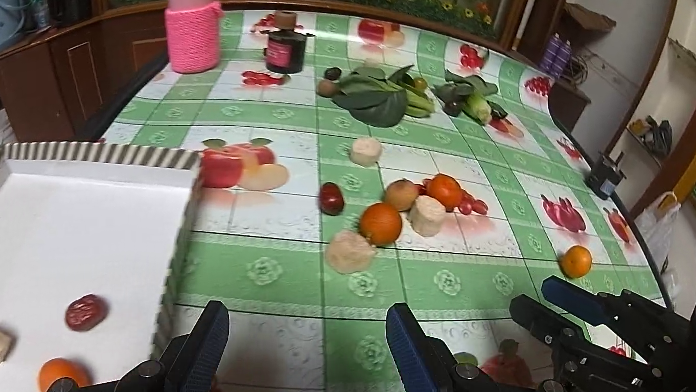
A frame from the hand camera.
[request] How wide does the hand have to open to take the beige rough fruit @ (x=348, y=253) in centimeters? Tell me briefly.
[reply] Width-wise, the beige rough fruit @ (x=348, y=253) comes in at 3.2 centimetres.
